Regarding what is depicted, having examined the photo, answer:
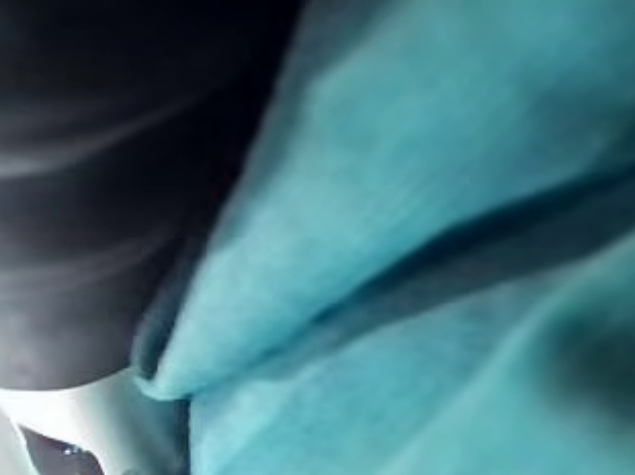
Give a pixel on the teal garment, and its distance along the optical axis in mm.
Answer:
[605, 291], 55 mm

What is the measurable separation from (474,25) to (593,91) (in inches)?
0.58

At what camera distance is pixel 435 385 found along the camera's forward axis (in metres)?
0.078

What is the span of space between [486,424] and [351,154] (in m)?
0.035

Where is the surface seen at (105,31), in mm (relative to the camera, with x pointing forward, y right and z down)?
(65, -21, -21)

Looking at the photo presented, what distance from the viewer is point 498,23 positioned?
0.068 metres

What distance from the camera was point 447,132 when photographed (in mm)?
72

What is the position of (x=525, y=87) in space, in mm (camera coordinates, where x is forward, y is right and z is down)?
(69, 23, -16)

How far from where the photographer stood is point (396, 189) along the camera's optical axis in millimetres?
61

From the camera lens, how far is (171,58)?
6.8cm

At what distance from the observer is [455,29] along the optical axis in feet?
0.229

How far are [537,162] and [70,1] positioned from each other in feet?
0.172

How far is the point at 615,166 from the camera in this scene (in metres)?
0.070

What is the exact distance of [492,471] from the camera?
69 mm
